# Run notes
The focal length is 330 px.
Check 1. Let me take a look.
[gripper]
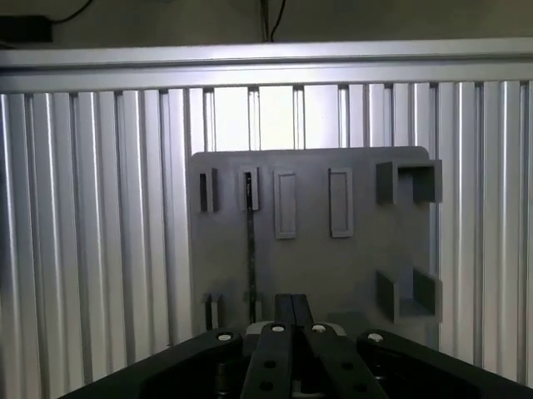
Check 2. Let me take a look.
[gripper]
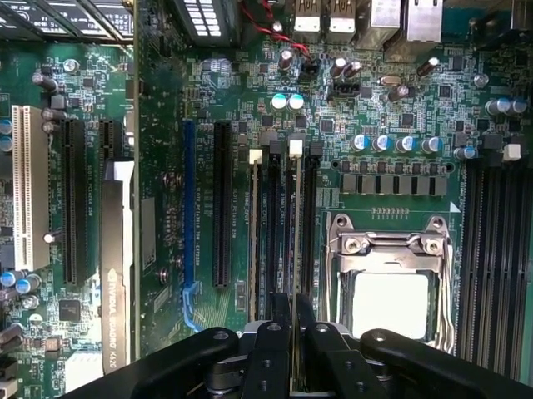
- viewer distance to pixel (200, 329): 18 centimeters.
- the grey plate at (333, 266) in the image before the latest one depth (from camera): 28 centimeters.
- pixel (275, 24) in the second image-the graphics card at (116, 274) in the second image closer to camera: The graphics card at (116, 274) in the second image.
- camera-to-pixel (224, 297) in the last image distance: 19 centimeters.
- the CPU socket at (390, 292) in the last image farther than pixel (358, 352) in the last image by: 9 centimeters.
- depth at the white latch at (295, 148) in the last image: 17 centimeters.
